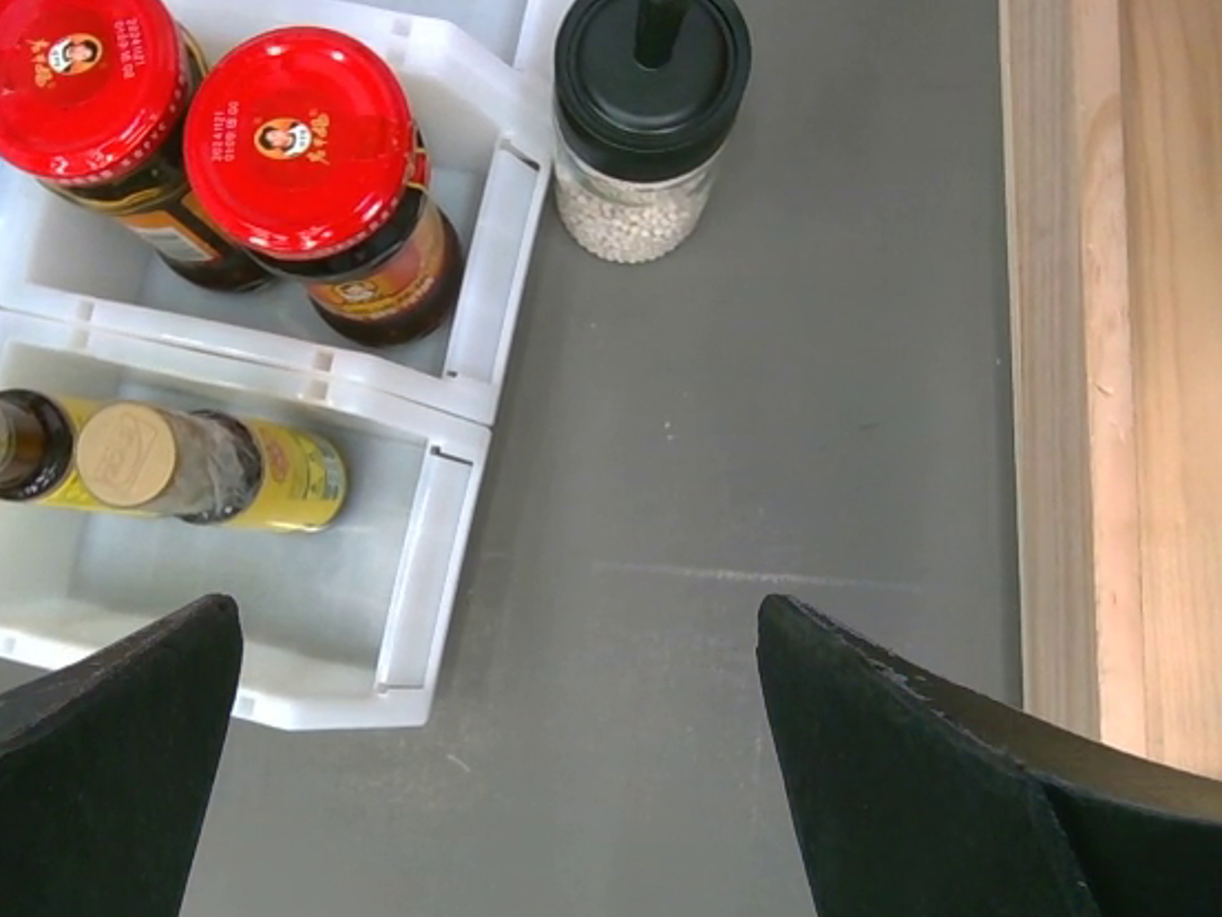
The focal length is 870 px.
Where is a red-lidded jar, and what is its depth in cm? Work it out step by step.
Position in the image: (306, 155)
Opposite edges: (227, 231), (424, 152)
Size in pixels = √((424 − 227)² + (231 − 152)²) = 212 px
Actual size ≈ 6.1 cm
Depth = focal length × actual size / size in pixels = 870 × 6.1 / 212 = 25.0 cm
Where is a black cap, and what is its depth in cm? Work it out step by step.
Position in the image: (655, 40)
Opposite edges: (555, 69), (748, 69)
Size in pixels = 748 − 555 = 193 px
Actual size ≈ 5.9 cm
Depth = focal length × actual size / size in pixels = 870 × 5.9 / 193 = 26.6 cm
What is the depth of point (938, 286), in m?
0.366
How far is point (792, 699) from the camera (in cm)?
13.2
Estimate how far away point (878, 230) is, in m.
0.369
